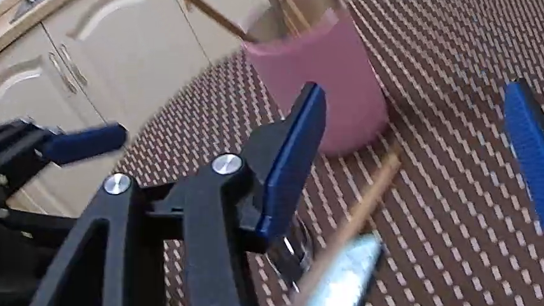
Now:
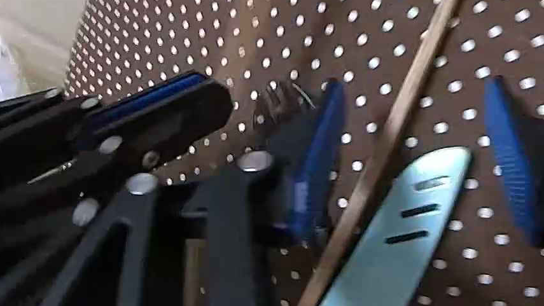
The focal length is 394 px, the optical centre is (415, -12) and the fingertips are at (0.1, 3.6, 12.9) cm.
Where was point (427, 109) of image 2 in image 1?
[371, 228]
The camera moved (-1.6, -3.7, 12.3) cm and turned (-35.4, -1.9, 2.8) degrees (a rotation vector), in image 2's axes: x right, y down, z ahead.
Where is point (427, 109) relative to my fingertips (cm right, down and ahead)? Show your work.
Same point in image 1: (371, 228)
Lens distortion: too large to triangulate
Depth by eye ≈ 14.1 cm
Right of the camera ≈ 0.5 cm
Down from the camera ≈ 4.5 cm
Offset = (right, down, depth) − fingertips = (0.5, 4.5, 14.1) − (0.1, 3.6, 12.9) = (0.4, 0.9, 1.2) cm
Between the fingers? maybe
